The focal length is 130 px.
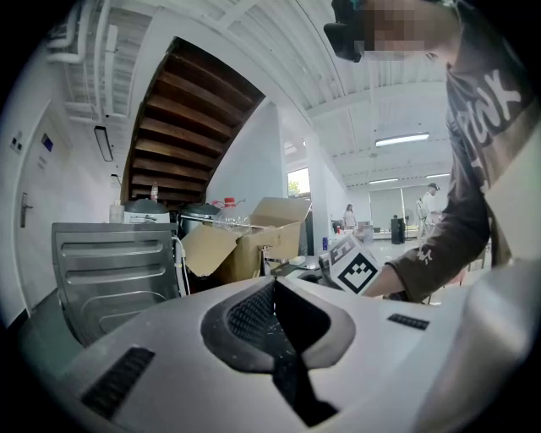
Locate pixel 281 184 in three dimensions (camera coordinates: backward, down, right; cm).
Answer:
(-134.2, -33.3, 9.9)

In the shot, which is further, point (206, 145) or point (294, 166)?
point (294, 166)

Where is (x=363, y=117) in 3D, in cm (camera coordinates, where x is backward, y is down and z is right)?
(-165.3, -178.2, 165.7)

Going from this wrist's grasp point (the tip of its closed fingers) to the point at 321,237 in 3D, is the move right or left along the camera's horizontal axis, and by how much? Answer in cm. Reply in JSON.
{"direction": "right", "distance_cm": 76.7}

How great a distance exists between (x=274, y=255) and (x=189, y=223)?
117.5cm

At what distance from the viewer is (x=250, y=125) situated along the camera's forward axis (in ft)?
5.540

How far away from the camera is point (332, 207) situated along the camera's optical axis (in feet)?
15.748

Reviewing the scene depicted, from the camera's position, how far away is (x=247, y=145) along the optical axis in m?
1.706

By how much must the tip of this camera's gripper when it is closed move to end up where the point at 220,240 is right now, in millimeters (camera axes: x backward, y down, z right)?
(-483, 68, -261)

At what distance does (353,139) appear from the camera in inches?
93.40

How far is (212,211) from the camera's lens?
152.6 centimetres

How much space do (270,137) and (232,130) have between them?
2.120 ft

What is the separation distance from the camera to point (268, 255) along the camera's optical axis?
649 millimetres

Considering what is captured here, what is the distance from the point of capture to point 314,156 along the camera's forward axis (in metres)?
1.975

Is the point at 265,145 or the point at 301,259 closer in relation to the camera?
the point at 301,259

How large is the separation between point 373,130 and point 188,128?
314.9 centimetres

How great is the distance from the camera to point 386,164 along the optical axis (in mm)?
3340

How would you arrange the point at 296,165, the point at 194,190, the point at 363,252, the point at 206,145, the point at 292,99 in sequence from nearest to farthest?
1. the point at 363,252
2. the point at 292,99
3. the point at 206,145
4. the point at 194,190
5. the point at 296,165

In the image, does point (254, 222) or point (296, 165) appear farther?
point (296, 165)

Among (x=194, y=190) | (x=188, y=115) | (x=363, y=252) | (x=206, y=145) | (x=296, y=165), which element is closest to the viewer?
(x=363, y=252)

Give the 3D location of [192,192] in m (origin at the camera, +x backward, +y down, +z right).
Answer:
(-2.136, -0.437, -1.483)

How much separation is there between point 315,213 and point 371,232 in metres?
4.255

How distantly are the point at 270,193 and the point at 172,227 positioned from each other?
1.094m

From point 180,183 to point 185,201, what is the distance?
15.24 inches

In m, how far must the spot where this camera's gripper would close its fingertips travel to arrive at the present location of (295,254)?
0.903

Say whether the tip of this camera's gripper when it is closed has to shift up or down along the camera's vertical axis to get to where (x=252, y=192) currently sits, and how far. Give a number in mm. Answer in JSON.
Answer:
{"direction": "up", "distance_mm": 353}

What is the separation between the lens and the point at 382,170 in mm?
3865
